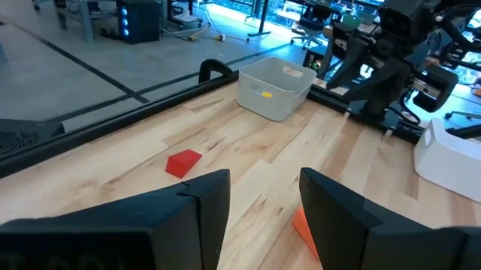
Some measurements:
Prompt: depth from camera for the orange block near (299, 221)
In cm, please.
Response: 32.1

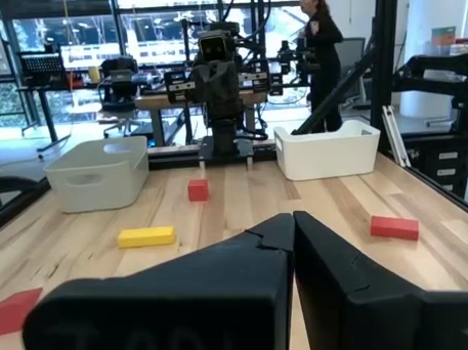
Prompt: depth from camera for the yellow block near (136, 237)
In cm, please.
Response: 45.0

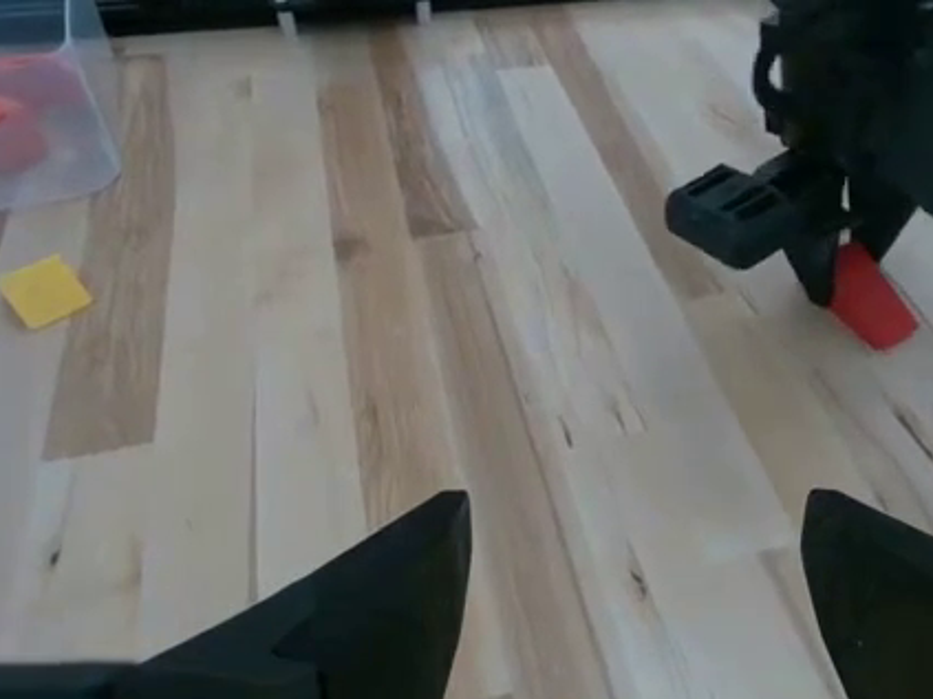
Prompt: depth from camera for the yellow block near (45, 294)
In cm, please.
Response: 36.1

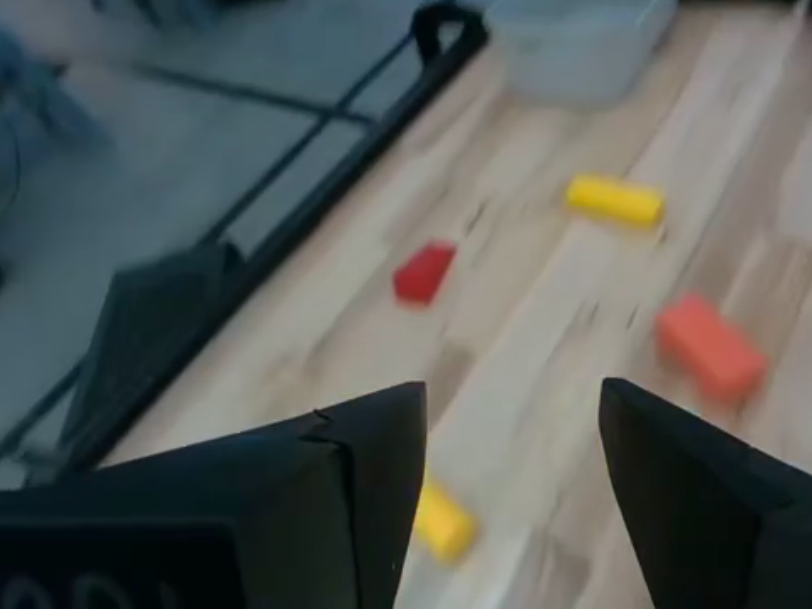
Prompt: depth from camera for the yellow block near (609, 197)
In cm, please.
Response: 43.3

